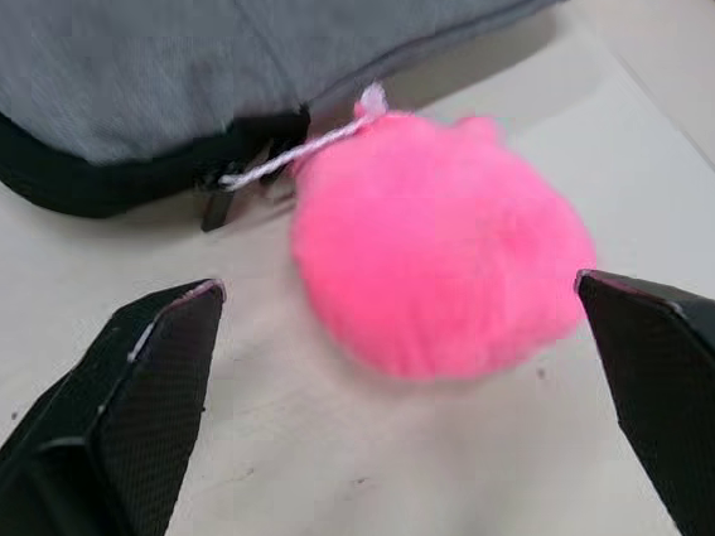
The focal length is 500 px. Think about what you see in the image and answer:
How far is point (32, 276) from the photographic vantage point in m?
0.135

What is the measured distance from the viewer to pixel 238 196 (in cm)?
16.2

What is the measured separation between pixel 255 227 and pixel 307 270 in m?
0.029

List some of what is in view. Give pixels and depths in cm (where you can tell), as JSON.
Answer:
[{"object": "white string", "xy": [293, 154]}, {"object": "pink fluffy ball", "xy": [436, 265], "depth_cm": 13.0}]

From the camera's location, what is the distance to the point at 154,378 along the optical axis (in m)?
0.069

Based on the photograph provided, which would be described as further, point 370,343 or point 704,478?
point 370,343

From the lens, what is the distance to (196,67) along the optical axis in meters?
0.135

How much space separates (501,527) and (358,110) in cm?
13.3

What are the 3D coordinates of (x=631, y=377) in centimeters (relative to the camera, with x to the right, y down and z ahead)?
(4.6, 1.8, 8.4)

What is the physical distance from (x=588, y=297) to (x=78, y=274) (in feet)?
0.429

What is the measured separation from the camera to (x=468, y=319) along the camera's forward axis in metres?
0.129

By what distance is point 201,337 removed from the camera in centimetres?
8.9

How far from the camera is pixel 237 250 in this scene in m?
0.155

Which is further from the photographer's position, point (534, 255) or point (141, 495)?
point (534, 255)

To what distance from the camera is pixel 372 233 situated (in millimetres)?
134

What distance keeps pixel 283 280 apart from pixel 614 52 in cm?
23.5

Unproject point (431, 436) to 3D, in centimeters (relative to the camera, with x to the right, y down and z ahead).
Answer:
(2.2, 5.0, 15.0)
